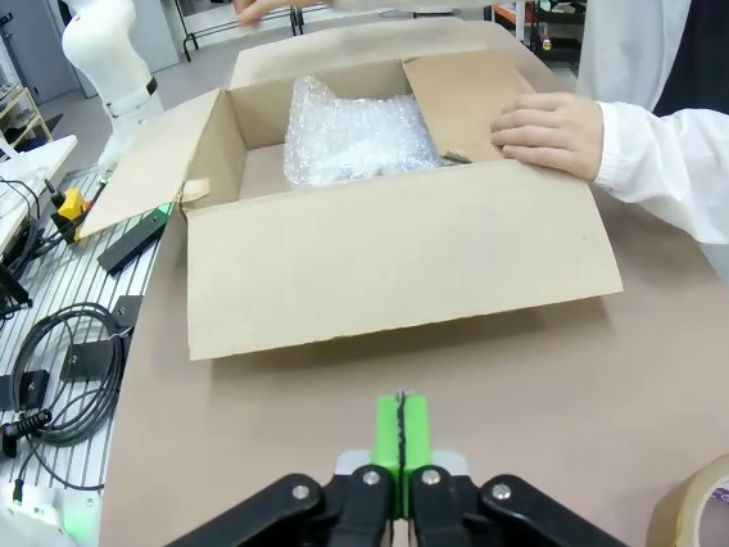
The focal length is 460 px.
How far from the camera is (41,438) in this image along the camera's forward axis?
1.603ft

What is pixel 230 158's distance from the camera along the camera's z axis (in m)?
0.536

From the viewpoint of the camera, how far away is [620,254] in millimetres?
406

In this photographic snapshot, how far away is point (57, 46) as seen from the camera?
3482mm

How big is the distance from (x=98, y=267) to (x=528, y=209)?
0.723 metres

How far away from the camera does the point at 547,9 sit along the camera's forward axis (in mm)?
2352

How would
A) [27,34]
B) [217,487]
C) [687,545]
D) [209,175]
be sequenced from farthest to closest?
1. [27,34]
2. [209,175]
3. [217,487]
4. [687,545]

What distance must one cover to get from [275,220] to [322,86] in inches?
9.02

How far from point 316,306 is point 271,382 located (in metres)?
0.084

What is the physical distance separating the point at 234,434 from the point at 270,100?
41.6cm

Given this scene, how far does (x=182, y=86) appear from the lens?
3228mm

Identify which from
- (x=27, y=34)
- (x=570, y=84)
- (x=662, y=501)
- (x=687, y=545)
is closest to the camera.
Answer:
(x=687, y=545)

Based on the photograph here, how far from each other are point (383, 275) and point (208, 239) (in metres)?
0.144

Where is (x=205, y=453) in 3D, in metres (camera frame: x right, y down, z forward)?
(-0.125, 0.140, 0.327)

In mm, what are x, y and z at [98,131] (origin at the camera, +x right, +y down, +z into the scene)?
(-2043, -1107, 3006)

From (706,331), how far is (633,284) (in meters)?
0.086

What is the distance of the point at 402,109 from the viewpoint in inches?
19.67

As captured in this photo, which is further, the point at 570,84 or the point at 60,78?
the point at 60,78

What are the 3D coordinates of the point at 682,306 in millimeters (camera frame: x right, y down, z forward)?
(294, 27, 354)

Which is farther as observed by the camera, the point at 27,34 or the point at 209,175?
the point at 27,34

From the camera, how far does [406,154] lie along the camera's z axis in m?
0.441

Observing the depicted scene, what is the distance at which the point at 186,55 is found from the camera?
12.294 feet
